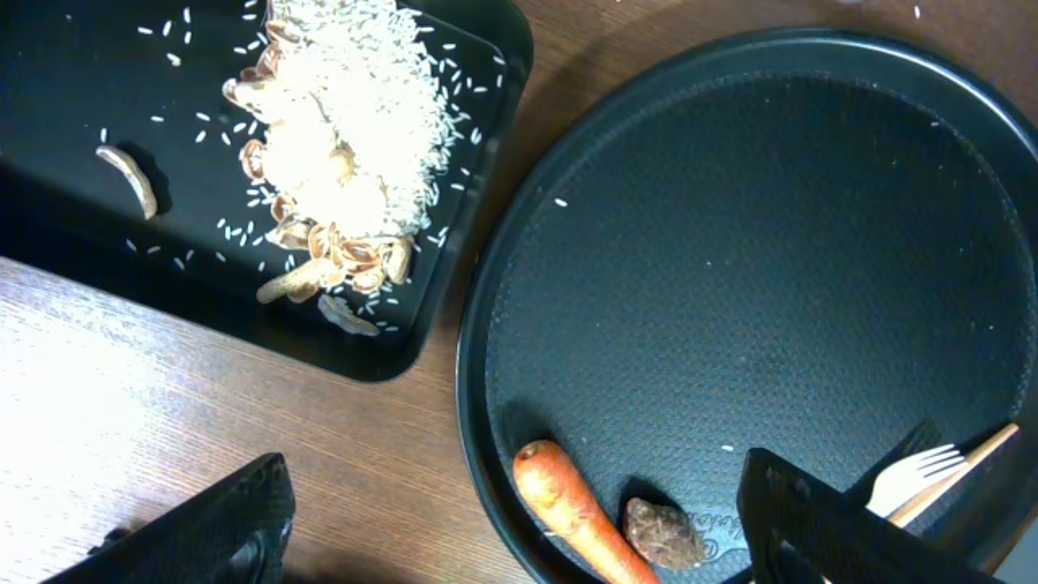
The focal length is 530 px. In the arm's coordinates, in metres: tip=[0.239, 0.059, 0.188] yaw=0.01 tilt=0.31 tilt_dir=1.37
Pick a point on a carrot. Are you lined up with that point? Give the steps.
Carrot: pixel (557, 493)
Going straight down, the gripper lands at: (495, 303)
Gap right in the image ≈ 0.032 m
Gap up in the image ≈ -0.097 m
Image right, in the arm's axes = (cos(yaw), sin(yaw)) = (cos(0.01), sin(0.01)) = (1.000, 0.010)
Image up, in the arm's axes = (-sin(yaw), cos(yaw)) = (-0.010, 1.000)
Move = gap right × image right + gap up × image up = 0.032 × (1.000, 0.010) + (-0.097) × (-0.010, 1.000) = (0.033, -0.097) m
Goal = tip + move = (0.239, 0.059) + (0.033, -0.097) = (0.272, -0.038) m
Length of the move = √(0.033² + (-0.097)²) = 0.102 m
Lined up (within 0.02 m)? 0.102 ≥ 0.02, so no
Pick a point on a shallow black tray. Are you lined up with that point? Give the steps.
Shallow black tray: pixel (91, 80)
Going straight down, the gripper lands at: (495, 303)
Gap right in the image ≈ -0.197 m
Gap up in the image ≈ 0.111 m
Image right, in the arm's axes = (cos(yaw), sin(yaw)) = (cos(0.01), sin(0.01)) = (1.000, 0.010)
Image up, in the arm's axes = (-sin(yaw), cos(yaw)) = (-0.010, 1.000)
Move = gap right × image right + gap up × image up = -0.197 × (1.000, 0.010) + 0.111 × (-0.010, 1.000) = (-0.198, 0.109) m
Goal = tip + move = (0.239, 0.059) + (-0.198, 0.109) = (0.041, 0.168) m
Length of the move = √((-0.198)² + 0.109²) = 0.226 m
Lined up (within 0.02 m)? 0.226 ≥ 0.02, so no
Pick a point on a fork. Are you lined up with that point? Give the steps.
Fork: pixel (928, 468)
Going straight down, the gripper lands at: (495, 303)
Gap right in the image ≈ 0.267 m
Gap up in the image ≈ -0.106 m
Image right, in the arm's axes = (cos(yaw), sin(yaw)) = (cos(0.01), sin(0.01)) = (1.000, 0.010)
Image up, in the arm's axes = (-sin(yaw), cos(yaw)) = (-0.010, 1.000)
Move = gap right × image right + gap up × image up = 0.267 × (1.000, 0.010) + (-0.106) × (-0.010, 1.000) = (0.268, -0.103) m
Goal = tip + move = (0.239, 0.059) + (0.268, -0.103) = (0.507, -0.044) m
Length of the move = √(0.268² + (-0.103)²) = 0.287 m
Lined up (within 0.02 m)? 0.287 ≥ 0.02, so no
